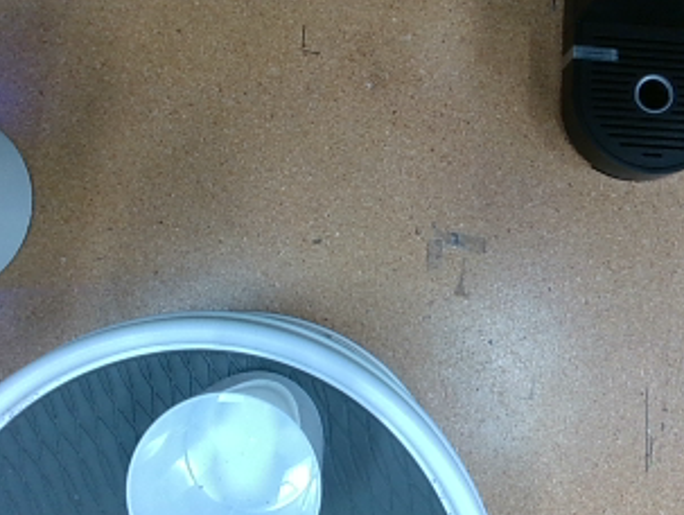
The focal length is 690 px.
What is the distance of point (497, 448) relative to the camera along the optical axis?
0.51 meters

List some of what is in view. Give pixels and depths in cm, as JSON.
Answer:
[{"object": "round two-tier stand", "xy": [430, 441], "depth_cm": 32.8}, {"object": "cup", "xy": [226, 455], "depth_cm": 31.2}, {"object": "scuffed brown tabletop", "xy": [317, 193], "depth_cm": 52.4}]

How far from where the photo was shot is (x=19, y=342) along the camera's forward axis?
1.699ft

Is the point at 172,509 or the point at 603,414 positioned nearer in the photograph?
the point at 172,509

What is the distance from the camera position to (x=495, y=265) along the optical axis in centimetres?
51.9

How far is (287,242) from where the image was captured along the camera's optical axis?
0.52m

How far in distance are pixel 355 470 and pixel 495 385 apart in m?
0.21

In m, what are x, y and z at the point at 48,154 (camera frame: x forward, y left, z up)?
(0.528, 0.221, 0.077)

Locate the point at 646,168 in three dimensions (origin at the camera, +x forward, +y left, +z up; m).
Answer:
(0.495, -0.218, 0.064)

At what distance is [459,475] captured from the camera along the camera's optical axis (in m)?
0.33

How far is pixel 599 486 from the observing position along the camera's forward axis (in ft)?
1.66

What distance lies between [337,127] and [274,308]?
0.15 meters

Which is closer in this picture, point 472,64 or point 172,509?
point 172,509

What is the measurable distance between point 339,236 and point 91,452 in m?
0.24

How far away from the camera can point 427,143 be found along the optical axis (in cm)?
52.6

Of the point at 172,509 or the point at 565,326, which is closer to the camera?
the point at 172,509

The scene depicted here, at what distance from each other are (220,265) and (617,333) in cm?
30.1

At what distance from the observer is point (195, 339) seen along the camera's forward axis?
332mm
